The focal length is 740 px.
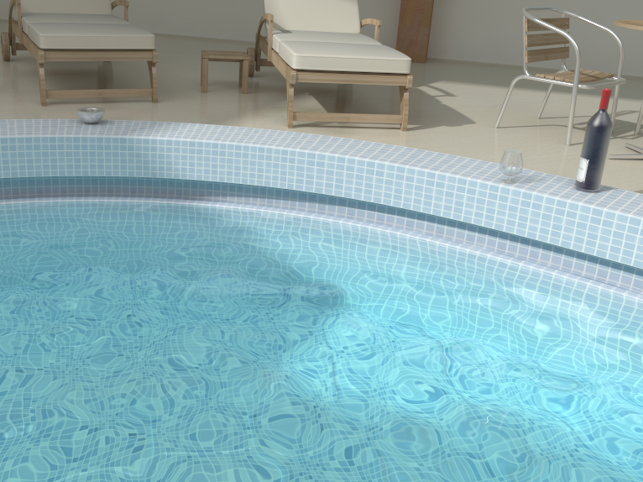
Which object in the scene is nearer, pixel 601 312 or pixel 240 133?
pixel 601 312

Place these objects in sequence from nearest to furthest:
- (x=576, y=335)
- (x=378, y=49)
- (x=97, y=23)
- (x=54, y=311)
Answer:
1. (x=54, y=311)
2. (x=576, y=335)
3. (x=378, y=49)
4. (x=97, y=23)

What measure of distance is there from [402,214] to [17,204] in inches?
73.4

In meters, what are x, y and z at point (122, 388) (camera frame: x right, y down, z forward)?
(-0.58, 0.43, 2.17)

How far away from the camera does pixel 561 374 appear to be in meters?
2.48

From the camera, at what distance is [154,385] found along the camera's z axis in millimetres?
2205

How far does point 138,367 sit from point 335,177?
1.58 m

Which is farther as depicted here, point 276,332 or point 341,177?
point 341,177

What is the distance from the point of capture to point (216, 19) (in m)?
7.83

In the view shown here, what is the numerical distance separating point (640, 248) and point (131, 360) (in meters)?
2.00

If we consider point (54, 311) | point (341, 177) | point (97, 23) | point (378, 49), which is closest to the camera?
point (54, 311)

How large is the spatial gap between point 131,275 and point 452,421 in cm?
139

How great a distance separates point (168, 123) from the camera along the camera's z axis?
12.7 feet

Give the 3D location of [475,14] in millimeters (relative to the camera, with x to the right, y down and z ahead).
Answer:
(1512, -2226, 7342)

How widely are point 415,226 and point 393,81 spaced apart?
1.13 meters

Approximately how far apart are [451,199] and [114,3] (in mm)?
3463

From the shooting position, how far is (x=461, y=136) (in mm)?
4433

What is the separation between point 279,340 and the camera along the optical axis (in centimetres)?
252

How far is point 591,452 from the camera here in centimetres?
210

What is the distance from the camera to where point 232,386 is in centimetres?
224

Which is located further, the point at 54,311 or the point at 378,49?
the point at 378,49

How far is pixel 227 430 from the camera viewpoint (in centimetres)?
204

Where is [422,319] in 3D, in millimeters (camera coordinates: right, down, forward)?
(367, 285, 2752)
